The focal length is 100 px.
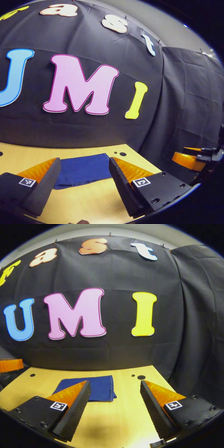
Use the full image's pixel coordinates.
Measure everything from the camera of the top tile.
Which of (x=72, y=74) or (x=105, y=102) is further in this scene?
(x=105, y=102)

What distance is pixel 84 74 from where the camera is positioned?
41.9 cm

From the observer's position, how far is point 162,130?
2.878 ft

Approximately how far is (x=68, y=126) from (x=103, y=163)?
0.323 metres

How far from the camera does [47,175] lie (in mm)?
71

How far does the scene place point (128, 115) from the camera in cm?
68.9

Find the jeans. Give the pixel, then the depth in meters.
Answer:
[83,170], 0.414 meters

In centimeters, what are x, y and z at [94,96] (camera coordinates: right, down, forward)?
(-8.6, -9.0, 48.6)

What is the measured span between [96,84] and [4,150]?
0.702 metres

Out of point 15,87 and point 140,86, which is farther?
point 140,86

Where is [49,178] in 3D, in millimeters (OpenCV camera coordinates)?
(-63, 87, 71)

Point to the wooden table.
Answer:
[86,199]

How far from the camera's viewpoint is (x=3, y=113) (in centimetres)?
25.5

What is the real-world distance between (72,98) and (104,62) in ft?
0.884

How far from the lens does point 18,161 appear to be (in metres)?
0.278

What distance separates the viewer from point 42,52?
0.913ft

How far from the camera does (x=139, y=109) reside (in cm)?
73.9

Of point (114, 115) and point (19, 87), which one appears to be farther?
point (114, 115)

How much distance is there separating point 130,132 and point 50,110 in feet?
2.009
